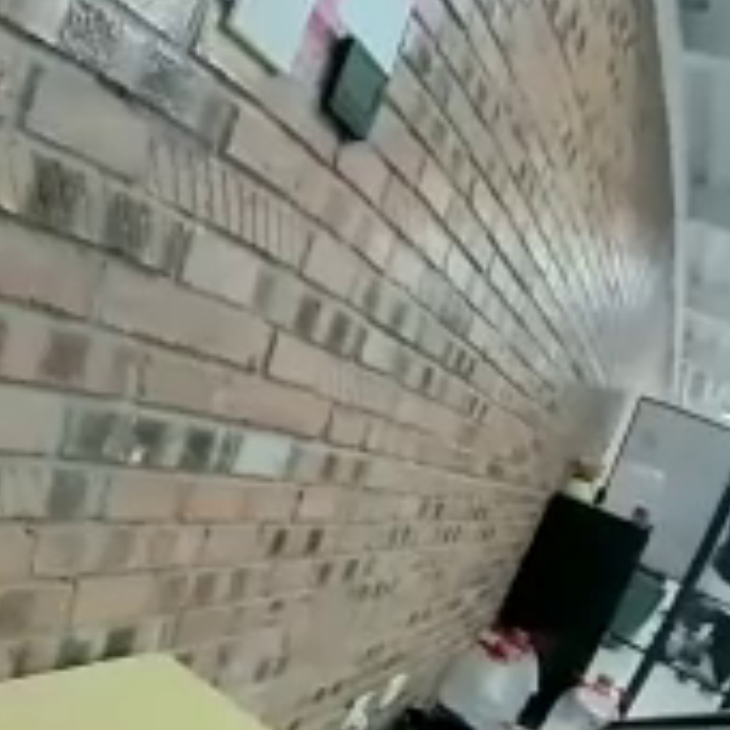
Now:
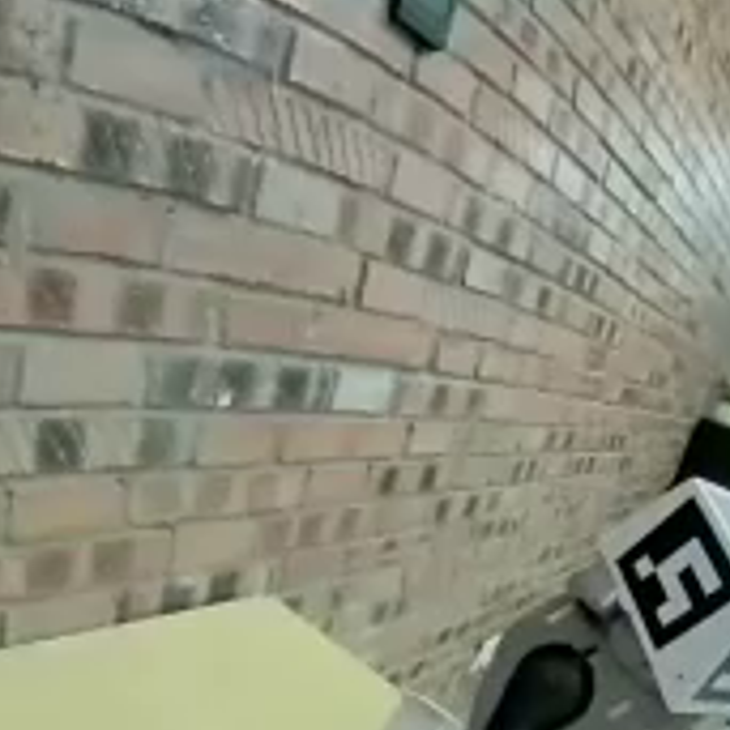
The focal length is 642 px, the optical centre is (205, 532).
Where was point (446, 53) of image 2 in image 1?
[366, 144]
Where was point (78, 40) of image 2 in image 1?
[40, 87]
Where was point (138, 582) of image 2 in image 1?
[37, 635]
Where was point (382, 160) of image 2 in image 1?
[299, 238]
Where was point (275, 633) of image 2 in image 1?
[173, 688]
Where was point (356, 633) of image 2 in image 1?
[241, 690]
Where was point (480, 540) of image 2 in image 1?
[356, 602]
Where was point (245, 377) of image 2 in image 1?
[156, 436]
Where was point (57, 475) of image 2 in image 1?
out of view
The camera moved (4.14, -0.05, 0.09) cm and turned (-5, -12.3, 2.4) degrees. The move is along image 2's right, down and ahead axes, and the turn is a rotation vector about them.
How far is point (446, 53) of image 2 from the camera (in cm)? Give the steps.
Match in image 1: (366, 144)
Lens distortion: too large to triangulate
Depth by eye ≈ 57.9 cm
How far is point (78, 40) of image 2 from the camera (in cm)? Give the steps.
Match in image 1: (40, 87)
Lens distortion: too large to triangulate
Depth by eye ≈ 38.2 cm
